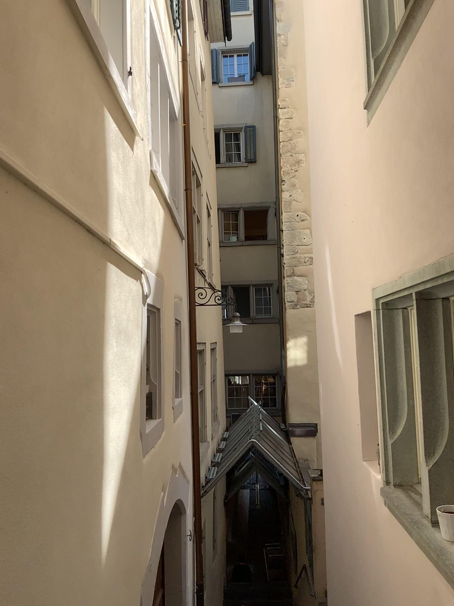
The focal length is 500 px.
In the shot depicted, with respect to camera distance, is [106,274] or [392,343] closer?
[106,274]

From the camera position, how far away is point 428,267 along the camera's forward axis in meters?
2.40

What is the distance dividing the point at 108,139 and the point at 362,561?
3371 mm

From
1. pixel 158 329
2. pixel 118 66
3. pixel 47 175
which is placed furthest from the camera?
pixel 158 329

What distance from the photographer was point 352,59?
3.96 m

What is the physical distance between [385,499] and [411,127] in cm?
234

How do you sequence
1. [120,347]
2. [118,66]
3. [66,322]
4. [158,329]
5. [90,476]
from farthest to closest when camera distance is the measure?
[158,329] > [118,66] > [120,347] > [90,476] > [66,322]

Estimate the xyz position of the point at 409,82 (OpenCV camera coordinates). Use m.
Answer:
(0.93, -1.12, 2.58)

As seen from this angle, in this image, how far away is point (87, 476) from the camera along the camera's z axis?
2293 millimetres

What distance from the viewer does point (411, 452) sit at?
2867mm

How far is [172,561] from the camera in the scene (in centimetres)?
443

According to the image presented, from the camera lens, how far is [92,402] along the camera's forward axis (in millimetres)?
2387

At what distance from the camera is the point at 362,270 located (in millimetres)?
3859

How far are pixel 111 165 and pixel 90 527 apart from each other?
1877 millimetres

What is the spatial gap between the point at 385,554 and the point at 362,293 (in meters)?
1.80

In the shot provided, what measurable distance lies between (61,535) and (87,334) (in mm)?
837

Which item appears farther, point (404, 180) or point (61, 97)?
point (404, 180)

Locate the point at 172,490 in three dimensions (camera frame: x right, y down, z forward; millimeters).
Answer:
(-506, 1723, 4609)

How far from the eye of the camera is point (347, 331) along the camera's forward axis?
466cm

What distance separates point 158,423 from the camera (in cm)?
424

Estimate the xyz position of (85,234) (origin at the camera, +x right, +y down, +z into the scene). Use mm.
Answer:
(-649, -304, 2293)

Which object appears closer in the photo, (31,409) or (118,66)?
(31,409)

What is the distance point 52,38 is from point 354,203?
105 inches
